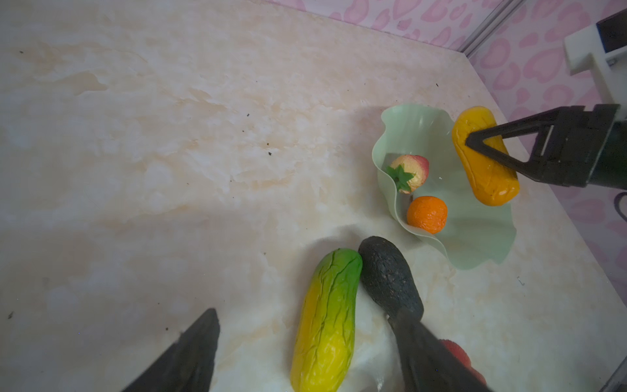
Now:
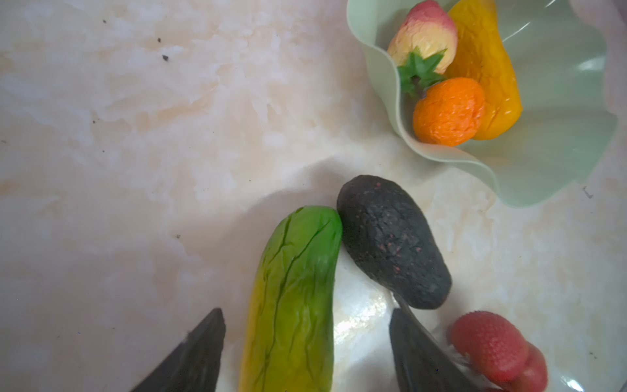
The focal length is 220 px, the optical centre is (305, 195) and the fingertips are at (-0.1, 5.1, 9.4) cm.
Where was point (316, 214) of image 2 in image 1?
[349, 252]
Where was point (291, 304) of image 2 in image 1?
[336, 298]
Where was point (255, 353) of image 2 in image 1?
[315, 321]
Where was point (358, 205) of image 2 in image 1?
[373, 250]
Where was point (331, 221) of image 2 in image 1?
[357, 257]
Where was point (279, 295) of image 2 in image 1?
[330, 292]
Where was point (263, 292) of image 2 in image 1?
[321, 289]
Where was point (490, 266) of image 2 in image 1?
[452, 318]
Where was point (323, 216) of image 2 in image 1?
[353, 254]
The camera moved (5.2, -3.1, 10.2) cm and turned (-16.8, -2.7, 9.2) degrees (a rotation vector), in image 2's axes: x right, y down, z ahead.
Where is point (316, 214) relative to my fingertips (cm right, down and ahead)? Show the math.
Same point in image 1: (349, 252)
Lens distortion: small
With the camera's turn undone = (349, 252) rotated by (16.8, 2.7, -9.2) degrees = (362, 178)
Disparity in x = 362 - 316 = 46 px
Pixels from centre = 362 - 305 = 57 px
Depth = (focal length * move right - pixels from centre * move ahead) / disparity = (220 * 5.2 - 57 * 10.2) / 46 = (1144 - 581.4) / 46 = 562.6 / 46 = 12.2 cm
Right of the camera = (x - centre x) * depth / focal length = (316 - 305) * 12.2 / 220 = 0.6 cm
Down from the camera = (y - centre y) * depth / focal length = (214 - 195) * 12.2 / 220 = 1.1 cm
Offset = (right, down, depth) - fingertips = (0.6, 1.1, 12.2) - (-0.1, 5.1, 9.4) = (0.7, -4.0, 2.8) cm
If I closed now, would that point be between the fingertips? no
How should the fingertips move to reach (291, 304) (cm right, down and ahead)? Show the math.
Same point in image 1: (336, 298)
Lens distortion: small
With the camera's turn undone = (336, 298) rotated by (16.8, 2.7, -9.2) degrees = (354, 221)
Disparity in y = 221 - 304 = -83 px
Pixels from centre = 221 - 195 = 26 px
Depth = (focal length * move down - pixels from centre * move ahead) / disparity = (220 * (-3.1) - 26 * 10.2) / (-83) = (-682 - 265.2) / (-83) = -947.2 / (-83) = 11.4 cm
Right of the camera ~ -0.8 cm
Down from the camera ~ 5.3 cm
Offset = (right, down, depth) - fingertips = (-0.8, 5.3, 11.4) - (-0.1, 5.1, 9.4) = (-0.7, 0.2, 2.0) cm
If I closed now, would that point be between the fingertips? no
